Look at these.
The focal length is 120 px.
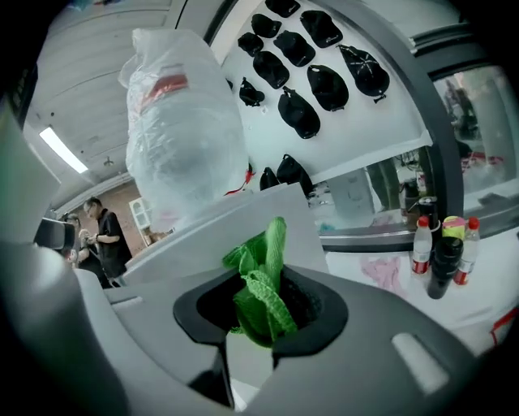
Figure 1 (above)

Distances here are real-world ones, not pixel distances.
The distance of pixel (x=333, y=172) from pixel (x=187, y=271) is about 62.9 cm.
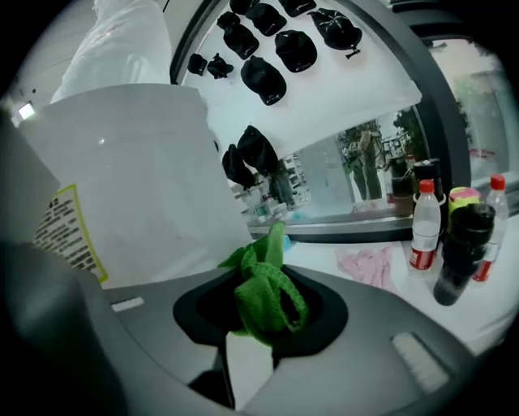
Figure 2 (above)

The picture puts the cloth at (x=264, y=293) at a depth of 7.6 cm.
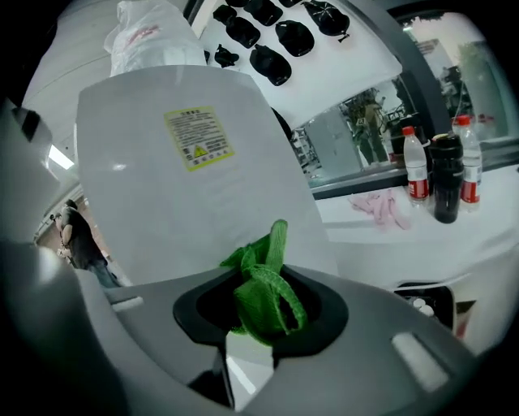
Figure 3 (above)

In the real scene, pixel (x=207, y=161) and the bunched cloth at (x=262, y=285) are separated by 11.6 cm, point to point.
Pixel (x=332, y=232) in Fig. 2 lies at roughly 42.2 cm from the camera.
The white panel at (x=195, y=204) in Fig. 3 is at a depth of 9.7 cm.
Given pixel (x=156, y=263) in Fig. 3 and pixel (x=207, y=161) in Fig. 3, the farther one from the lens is pixel (x=207, y=161) in Fig. 3.
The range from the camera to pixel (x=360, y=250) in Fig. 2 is 31.3 cm.
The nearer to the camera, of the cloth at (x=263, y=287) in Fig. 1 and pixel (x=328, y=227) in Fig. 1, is the cloth at (x=263, y=287) in Fig. 1.
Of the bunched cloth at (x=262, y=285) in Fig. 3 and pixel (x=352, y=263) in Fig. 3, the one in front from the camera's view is the bunched cloth at (x=262, y=285) in Fig. 3.
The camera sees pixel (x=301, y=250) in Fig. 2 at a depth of 46.5 cm.
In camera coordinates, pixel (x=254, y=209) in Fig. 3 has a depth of 13.6 cm.
